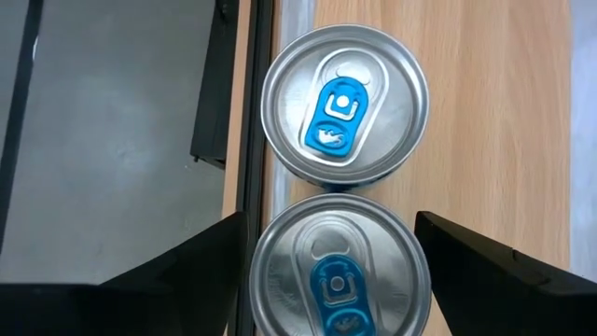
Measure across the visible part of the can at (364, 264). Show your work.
True size ≈ 4.9 cm
Opposite edges: (251, 264), (426, 264)
Size in the image = 426 - 251 = 175 px
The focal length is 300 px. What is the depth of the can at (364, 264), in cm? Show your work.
Distance from the camera = focal length · true size / size in the image = 300 · 4.9 / 175 = 8.4 cm
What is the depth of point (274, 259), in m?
0.085
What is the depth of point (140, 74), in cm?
120.0
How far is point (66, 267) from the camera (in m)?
1.111
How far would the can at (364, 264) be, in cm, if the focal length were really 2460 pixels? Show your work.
Distance from the camera = focal length · true size / size in the image = 2460 · 4.9 / 175 = 68.9 cm
